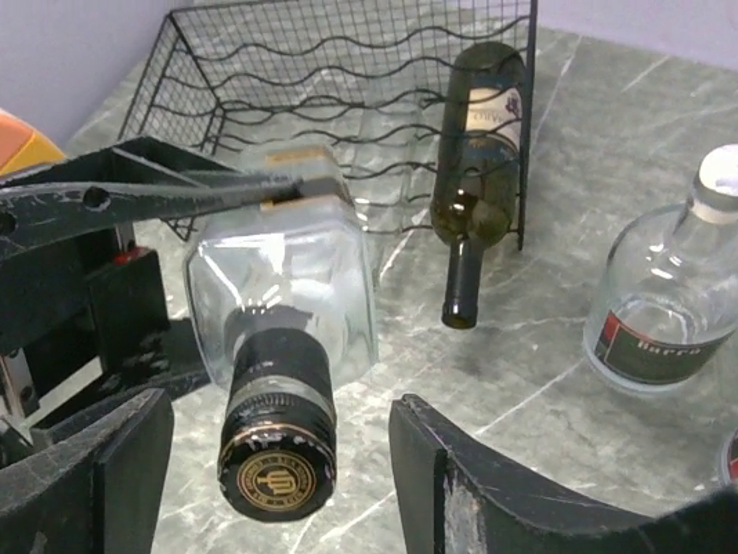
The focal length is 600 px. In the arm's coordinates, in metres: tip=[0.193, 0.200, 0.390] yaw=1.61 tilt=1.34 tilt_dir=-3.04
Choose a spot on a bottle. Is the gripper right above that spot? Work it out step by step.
Bottle: at (686, 261)
Spot straight below the gripper: (280, 403)
Error right in the picture ≈ 0.186 m
Error up in the picture ≈ 0.149 m
Picture right, in the arm's axes = (cos(yaw), sin(yaw)) = (cos(1.61), sin(1.61)) = (-0.039, 0.999)
Picture up, in the arm's axes = (-sin(yaw), cos(yaw)) = (-0.999, -0.039)
Move = error right × picture right + error up × picture up = 0.186 × (-0.039, 0.999) + 0.149 × (-0.999, -0.039) = (-0.156, 0.180) m
Target = tip + move = (0.193, 0.200) + (-0.156, 0.180) = (0.037, 0.380) m
Distance to move = √((-0.156)² + 0.180²) = 0.238 m
Lined up (within 0.02 m)? 0.238 ≥ 0.02, so no
